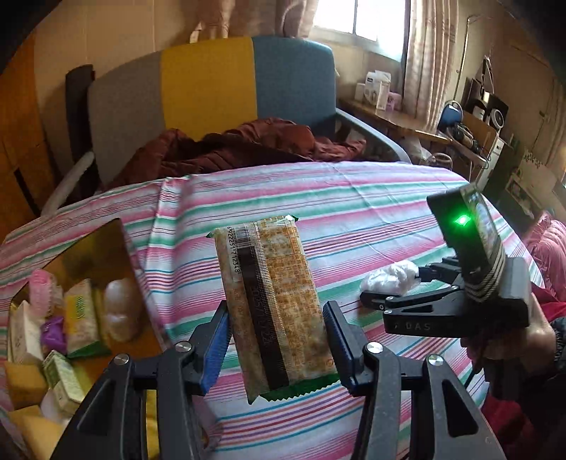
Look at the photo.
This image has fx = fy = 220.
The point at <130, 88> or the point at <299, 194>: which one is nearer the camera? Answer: the point at <299, 194>
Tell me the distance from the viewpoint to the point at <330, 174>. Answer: 16.2 in
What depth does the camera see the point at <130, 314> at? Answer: 6.9 in
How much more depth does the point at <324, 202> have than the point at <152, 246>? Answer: 3.3 in
